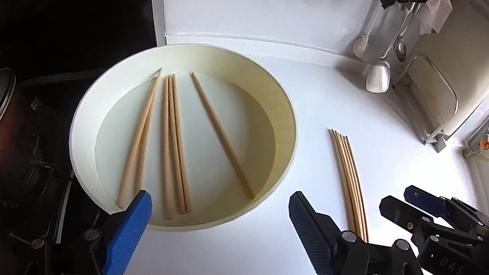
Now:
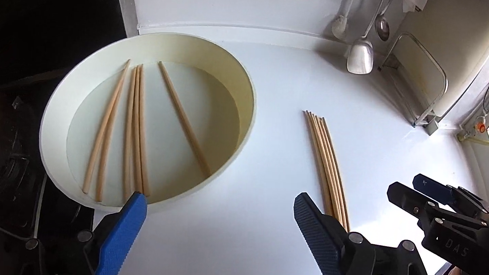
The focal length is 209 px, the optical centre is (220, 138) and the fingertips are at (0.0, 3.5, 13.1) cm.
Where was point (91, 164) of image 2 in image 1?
[126, 176]
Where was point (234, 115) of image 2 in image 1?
[269, 132]
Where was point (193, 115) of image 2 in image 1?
[230, 130]
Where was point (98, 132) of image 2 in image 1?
[133, 142]
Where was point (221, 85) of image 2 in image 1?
[255, 101]
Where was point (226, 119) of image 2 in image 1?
[262, 136]
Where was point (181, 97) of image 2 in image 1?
[216, 110]
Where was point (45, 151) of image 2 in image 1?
[76, 160]
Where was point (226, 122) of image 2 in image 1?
[262, 139]
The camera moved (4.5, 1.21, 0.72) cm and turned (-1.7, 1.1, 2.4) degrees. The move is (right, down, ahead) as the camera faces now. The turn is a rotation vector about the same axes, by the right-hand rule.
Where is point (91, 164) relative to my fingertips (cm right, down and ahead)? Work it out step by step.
In image 1: (126, 176)
Lens distortion: too large to triangulate
Estimated depth ≈ 22.7 cm
Right of the camera ≈ -16.3 cm
Down from the camera ≈ 3.3 cm
From the fingertips = (right, down, depth) − fingertips = (-16.3, 3.3, 22.7) − (0.0, 3.5, 13.1) = (-16.3, -0.2, 9.6) cm
Would closing now pinch that exact spot? no
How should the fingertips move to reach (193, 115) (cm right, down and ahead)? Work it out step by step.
In image 1: (230, 130)
Lens distortion: small
Corrected for the turn = (230, 130) rotated by (1.7, -1.1, -2.4) degrees = (226, 123)
Disparity in x = 226 − 193 = 33 px
Pixels from centre = 226 − 220 = 6 px
Depth = (focal length × move right − pixels from centre × move ahead) ÷ disparity = (209 × 4.5 − 6 × 0.72) ÷ 33 = (940.5 − 4.32) ÷ 33 = 936.18 ÷ 33 = 28.4 cm
Right of the camera = (x − centre x) × depth ÷ focal length = (193 − 220) × 28.4 ÷ 209 = -3.7 cm
Down from the camera = (y − centre y) × depth ÷ focal length = (115 − 138) × 28.4 ÷ 209 = -3.1 cm
From the fingertips = (right, down, depth) − fingertips = (-3.7, -3.1, 28.4) − (0.0, 3.5, 13.1) = (-3.7, -6.6, 15.3) cm
Would closing now pinch that exact spot? no
